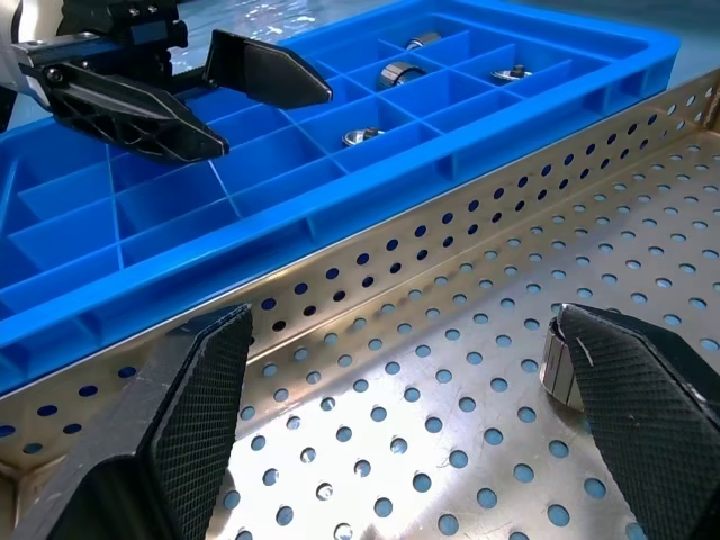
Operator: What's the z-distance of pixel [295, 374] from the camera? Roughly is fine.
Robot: Roughly 18 centimeters.
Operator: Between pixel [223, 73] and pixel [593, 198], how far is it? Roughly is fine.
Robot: Best guess: 20 centimeters.
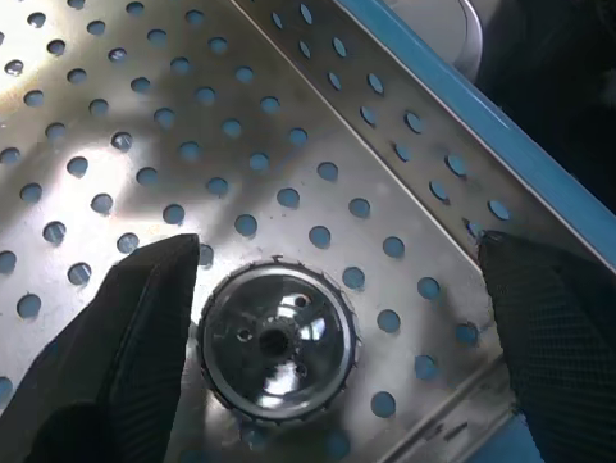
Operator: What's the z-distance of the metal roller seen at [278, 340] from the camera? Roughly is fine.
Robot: Roughly 12 centimeters.
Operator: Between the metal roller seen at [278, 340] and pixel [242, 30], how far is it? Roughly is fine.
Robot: Best guess: 11 centimeters.
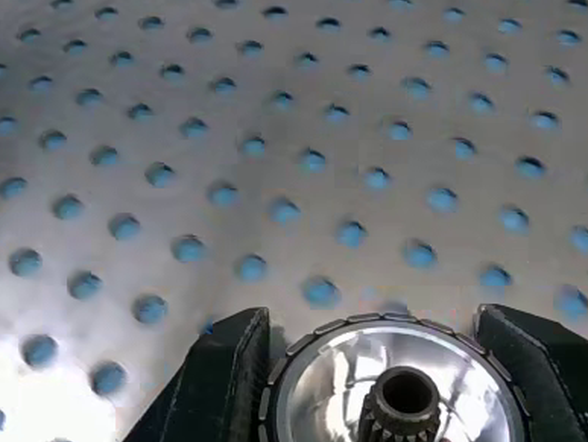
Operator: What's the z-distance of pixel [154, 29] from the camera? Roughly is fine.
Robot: Roughly 17 centimeters.
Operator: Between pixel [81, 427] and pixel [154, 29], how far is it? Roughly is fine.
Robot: Best guess: 11 centimeters.
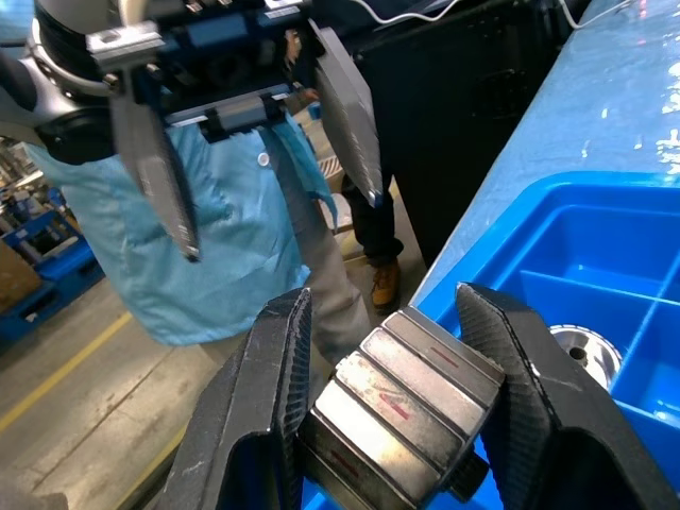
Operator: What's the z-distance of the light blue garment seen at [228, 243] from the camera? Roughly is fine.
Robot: Roughly 56 centimeters.
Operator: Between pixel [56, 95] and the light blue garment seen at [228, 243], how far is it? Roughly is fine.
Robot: Best guess: 33 centimeters.
